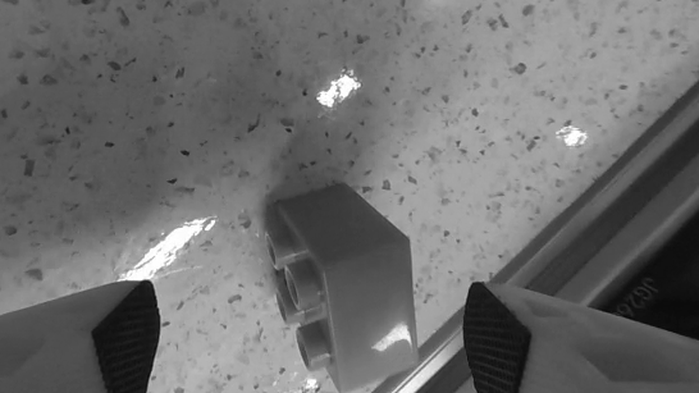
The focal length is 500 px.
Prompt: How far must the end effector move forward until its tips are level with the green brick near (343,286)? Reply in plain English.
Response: Counting only the direction the gripper points, the green brick near (343,286) is ahead of the jaw tips by 0.5 cm.

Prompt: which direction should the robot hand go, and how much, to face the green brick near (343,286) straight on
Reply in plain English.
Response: To center the green brick near (343,286) on the tool axis, the gripper moves 0.6 cm right and 0.0 cm up.

